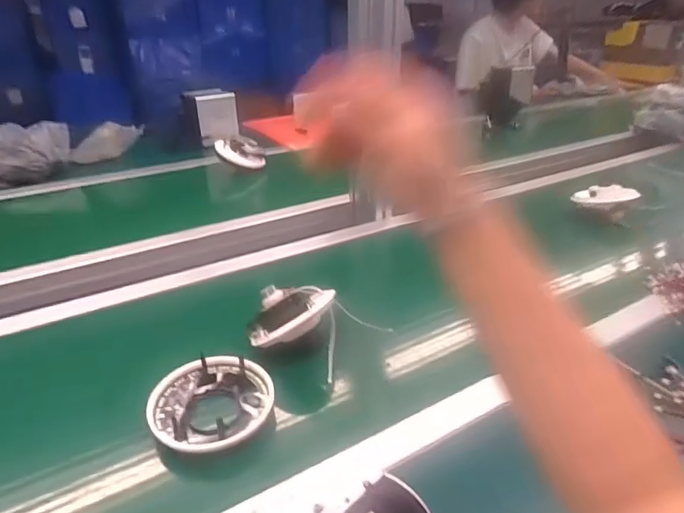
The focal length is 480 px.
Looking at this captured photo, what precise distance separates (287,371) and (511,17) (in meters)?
2.09

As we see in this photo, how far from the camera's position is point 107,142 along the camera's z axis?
1250 millimetres

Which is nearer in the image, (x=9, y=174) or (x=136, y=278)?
(x=136, y=278)

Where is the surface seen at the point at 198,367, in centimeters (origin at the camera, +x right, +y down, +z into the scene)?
(-17.2, 13.3, 57.2)

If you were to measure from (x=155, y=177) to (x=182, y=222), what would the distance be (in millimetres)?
132

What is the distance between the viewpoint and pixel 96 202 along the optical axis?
4.097 ft

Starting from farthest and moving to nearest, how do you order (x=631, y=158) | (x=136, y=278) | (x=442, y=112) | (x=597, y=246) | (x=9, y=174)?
(x=631, y=158) > (x=9, y=174) > (x=597, y=246) > (x=136, y=278) > (x=442, y=112)

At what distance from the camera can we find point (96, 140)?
1.24 m

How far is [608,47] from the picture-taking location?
2.28 metres

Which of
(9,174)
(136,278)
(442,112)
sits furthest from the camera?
(9,174)

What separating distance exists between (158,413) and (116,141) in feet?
3.17

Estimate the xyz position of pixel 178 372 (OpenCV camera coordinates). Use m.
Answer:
(-0.193, 0.137, 0.565)

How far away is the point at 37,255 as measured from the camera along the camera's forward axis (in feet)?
4.22

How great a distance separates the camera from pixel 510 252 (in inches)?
11.55

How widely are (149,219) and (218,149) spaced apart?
0.27 metres

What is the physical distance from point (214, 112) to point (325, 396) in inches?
36.80

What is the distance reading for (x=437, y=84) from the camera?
28.5 cm

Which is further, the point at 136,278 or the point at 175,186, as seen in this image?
the point at 175,186

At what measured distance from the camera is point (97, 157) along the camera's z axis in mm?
1267

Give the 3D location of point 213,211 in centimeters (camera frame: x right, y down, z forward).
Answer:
(-33.5, -11.7, 124.0)

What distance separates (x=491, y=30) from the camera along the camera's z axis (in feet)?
6.68

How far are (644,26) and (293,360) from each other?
7.893 ft

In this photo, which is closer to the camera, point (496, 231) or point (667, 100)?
point (496, 231)
